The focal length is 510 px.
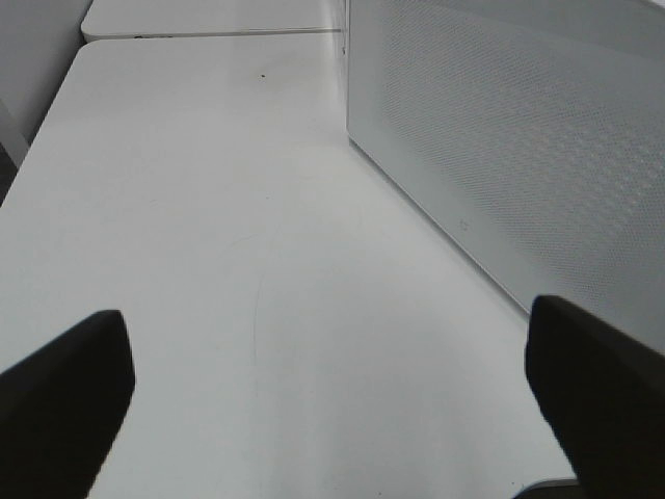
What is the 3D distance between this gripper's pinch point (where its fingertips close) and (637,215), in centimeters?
23.5

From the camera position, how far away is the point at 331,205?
0.504 m

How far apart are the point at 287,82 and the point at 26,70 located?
309mm

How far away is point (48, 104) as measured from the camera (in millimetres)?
659

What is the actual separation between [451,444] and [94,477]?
11.78 inches

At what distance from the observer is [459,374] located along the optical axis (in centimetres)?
38.8

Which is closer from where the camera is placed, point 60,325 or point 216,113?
point 60,325

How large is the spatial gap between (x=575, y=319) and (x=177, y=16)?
30.52 inches

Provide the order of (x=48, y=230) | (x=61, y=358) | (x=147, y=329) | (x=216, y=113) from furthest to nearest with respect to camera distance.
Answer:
(x=216, y=113), (x=48, y=230), (x=147, y=329), (x=61, y=358)

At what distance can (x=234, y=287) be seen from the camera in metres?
0.442

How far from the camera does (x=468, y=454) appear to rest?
35.1 cm

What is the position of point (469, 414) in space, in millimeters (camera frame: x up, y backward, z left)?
(-134, -368, -99)

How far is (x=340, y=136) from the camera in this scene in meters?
0.572

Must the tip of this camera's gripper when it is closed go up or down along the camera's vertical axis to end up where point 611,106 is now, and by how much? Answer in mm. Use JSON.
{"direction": "up", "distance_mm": 95}

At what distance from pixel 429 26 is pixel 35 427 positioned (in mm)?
357

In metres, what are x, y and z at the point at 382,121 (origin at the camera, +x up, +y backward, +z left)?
(0.099, -0.480, -0.049)

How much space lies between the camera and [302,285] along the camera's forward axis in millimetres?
443

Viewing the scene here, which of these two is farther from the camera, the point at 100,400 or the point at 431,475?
the point at 431,475

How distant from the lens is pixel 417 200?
0.488 meters

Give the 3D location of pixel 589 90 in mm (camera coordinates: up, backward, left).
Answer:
(73, -278, -139)

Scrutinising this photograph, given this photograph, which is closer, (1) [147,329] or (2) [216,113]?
(1) [147,329]

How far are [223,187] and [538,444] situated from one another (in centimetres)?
35.7

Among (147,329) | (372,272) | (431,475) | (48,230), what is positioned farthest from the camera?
(48,230)

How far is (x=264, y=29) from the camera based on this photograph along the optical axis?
72.6cm

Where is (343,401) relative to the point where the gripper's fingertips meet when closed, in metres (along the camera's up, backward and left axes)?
(-0.096, -0.255, -0.009)

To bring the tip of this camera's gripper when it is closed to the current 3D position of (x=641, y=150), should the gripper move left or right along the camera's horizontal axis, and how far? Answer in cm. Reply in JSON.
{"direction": "right", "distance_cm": 15.9}

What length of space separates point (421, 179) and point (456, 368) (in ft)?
0.551
